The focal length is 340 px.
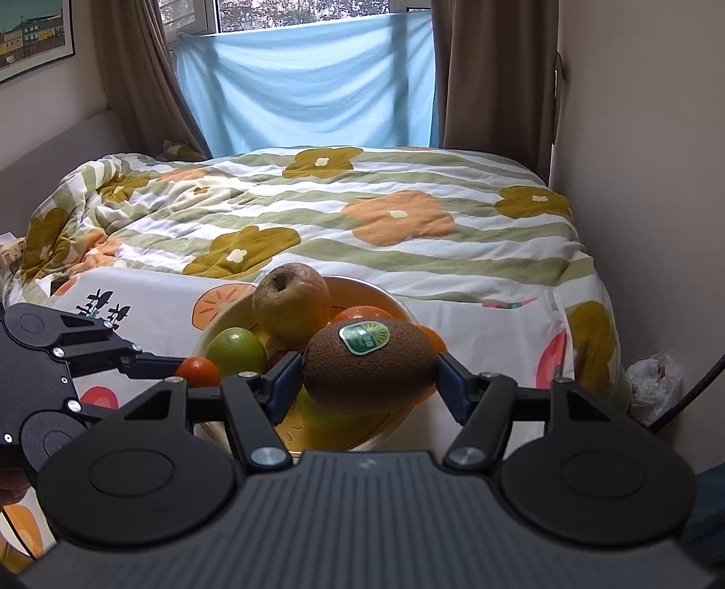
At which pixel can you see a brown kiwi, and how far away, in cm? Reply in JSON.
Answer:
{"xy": [369, 365], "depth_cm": 12.1}

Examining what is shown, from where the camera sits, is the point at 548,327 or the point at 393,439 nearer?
the point at 393,439

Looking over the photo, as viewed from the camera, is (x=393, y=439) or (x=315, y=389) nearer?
(x=315, y=389)

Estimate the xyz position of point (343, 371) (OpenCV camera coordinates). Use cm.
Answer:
(-0.8, 3.4, 12.1)

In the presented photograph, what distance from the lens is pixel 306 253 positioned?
0.745 meters

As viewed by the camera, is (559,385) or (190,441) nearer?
(190,441)

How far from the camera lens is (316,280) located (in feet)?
0.948

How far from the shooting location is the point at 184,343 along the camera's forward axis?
321mm

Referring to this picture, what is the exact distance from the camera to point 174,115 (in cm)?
142.0

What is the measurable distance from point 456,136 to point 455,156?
0.255m

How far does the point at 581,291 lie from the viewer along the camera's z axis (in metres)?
0.552

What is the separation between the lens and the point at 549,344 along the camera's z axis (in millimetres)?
270

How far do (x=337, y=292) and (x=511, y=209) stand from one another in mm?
694

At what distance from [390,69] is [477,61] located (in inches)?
16.26

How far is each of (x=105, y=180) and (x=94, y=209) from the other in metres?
0.181

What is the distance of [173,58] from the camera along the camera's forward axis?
1.271 m

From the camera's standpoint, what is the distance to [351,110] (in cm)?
144.1

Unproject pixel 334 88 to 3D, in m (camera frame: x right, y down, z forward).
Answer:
(-0.146, -0.883, 1.382)
